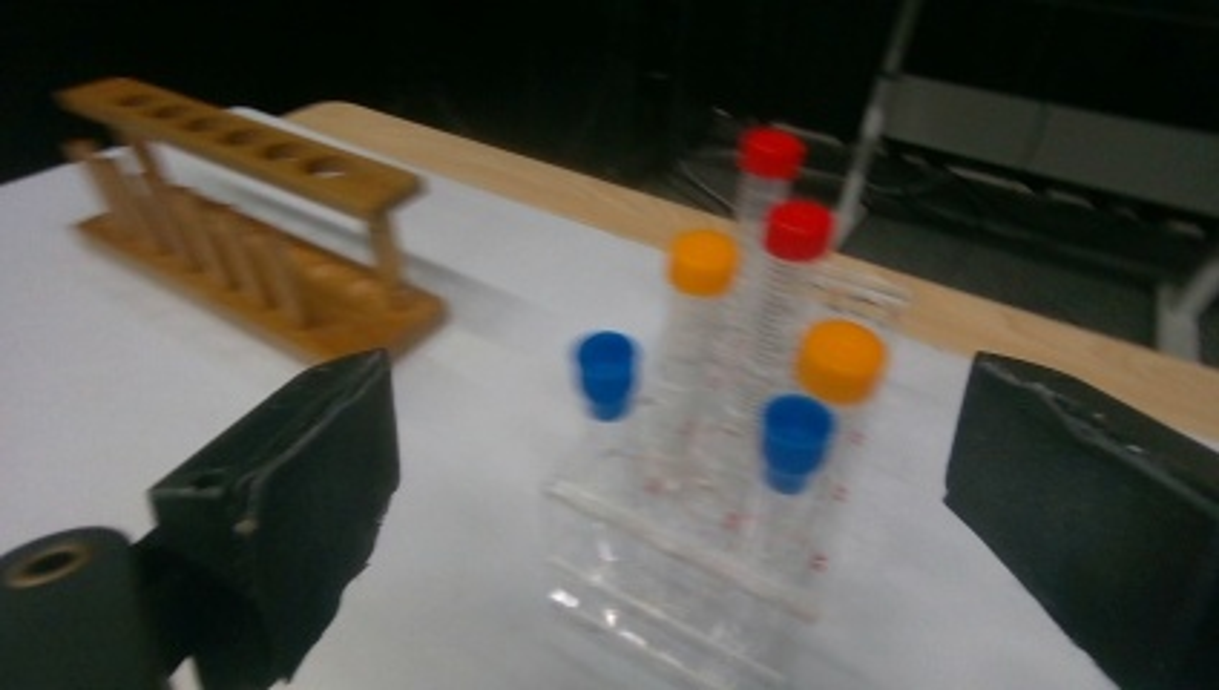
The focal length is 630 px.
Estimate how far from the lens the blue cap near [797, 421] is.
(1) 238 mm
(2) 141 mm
2
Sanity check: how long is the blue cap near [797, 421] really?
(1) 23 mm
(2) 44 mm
1
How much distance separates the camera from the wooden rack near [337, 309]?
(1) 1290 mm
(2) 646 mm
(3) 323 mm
3
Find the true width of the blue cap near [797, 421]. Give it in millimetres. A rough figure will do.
14 mm
